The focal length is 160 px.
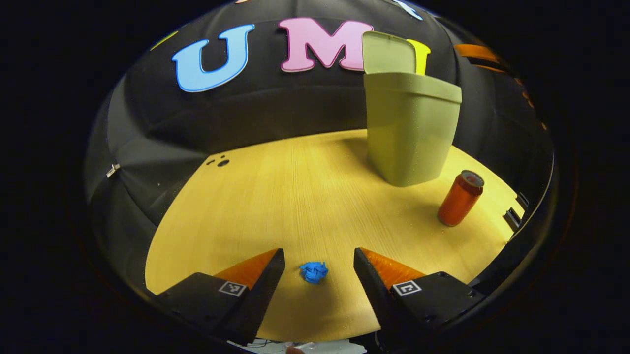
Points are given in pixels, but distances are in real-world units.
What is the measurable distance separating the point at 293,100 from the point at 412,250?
23.57 inches

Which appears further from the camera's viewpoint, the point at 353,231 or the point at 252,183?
the point at 252,183

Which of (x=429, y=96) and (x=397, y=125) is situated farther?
(x=397, y=125)

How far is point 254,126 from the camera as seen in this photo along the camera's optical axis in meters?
0.549

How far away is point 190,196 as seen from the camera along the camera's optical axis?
0.388 m

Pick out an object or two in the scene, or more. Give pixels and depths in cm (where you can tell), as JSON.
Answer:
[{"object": "orange pop can", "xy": [461, 197]}, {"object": "wooden desktop", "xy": [295, 196], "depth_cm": 34.6}, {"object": "green garbage bin", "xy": [411, 130], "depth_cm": 24.1}, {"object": "small blue crumpled paper", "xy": [314, 272], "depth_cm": 18.5}, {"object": "black cloth wall", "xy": [275, 108], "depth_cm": 50.8}]

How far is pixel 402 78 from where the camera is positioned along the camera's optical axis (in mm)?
180

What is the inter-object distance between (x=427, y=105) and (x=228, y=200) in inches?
19.62

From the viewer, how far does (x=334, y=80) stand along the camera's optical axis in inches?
17.76

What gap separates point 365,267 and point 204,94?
2.217ft

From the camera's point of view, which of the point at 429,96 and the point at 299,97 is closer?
the point at 429,96

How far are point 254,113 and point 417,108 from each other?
0.525 metres

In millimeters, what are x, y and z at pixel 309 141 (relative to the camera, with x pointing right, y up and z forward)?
(-22, 181, 597)

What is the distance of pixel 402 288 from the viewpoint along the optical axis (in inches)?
2.37

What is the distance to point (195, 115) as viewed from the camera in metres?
0.424

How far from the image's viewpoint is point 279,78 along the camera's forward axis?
16.30 inches

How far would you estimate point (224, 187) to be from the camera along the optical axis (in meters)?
0.412

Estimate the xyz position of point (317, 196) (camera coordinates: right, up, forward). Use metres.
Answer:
(0.005, -0.037, 0.338)
